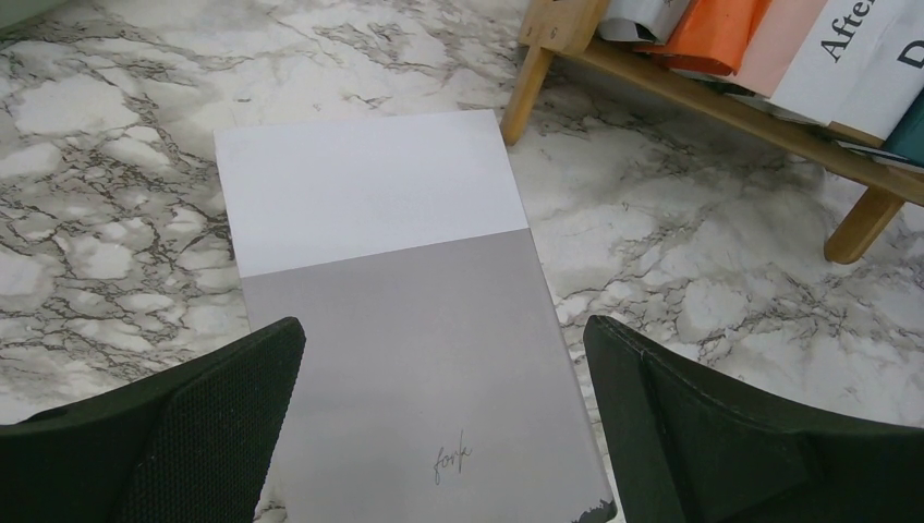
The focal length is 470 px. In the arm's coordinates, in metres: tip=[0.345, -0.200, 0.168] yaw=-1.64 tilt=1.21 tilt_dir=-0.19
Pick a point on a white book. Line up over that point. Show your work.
White book: pixel (836, 53)
Spot straight below the gripper: (382, 366)
Gap right in the image ≈ 0.222 m
Gap up in the image ≈ 0.166 m
Image right, in the arm's axes = (cos(yaw), sin(yaw)) = (cos(-1.64), sin(-1.64)) = (-0.069, -0.998)
Image up, in the arm's axes = (-sin(yaw), cos(yaw)) = (0.998, -0.069)
Move = gap right × image right + gap up × image up = 0.222 × (-0.069, -0.998) + 0.166 × (0.998, -0.069) = (0.150, -0.233) m
Target = tip + move = (0.345, -0.200) + (0.150, -0.233) = (0.495, -0.433) m
Distance to move = √(0.150² + (-0.233)²) = 0.277 m
Lined up to begin with (within 0.02 m)? 0.277 ≥ 0.02, so no
